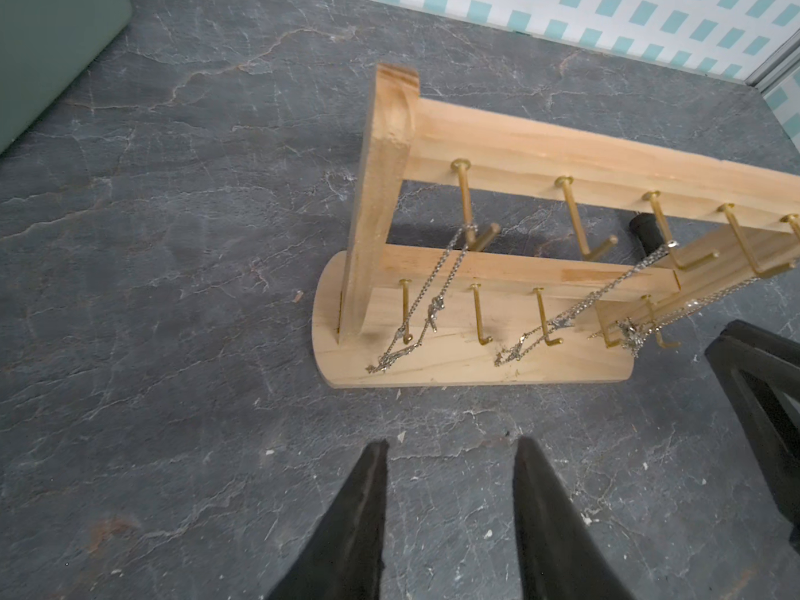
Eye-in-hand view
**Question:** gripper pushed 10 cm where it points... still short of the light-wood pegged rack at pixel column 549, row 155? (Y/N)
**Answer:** N.

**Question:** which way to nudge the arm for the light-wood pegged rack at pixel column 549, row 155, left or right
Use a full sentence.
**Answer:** Horizontally, the light-wood pegged rack at pixel column 549, row 155 is offset from the gripper to the right.

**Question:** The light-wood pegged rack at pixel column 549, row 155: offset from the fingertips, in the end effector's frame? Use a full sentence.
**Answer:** It's 3.6 cm to the right, 5.4 cm up and 7.4 cm forward in the gripper's frame.

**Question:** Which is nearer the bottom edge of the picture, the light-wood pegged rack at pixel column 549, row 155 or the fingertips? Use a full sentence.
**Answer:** The fingertips are closer to the bottom edge than the light-wood pegged rack at pixel column 549, row 155.

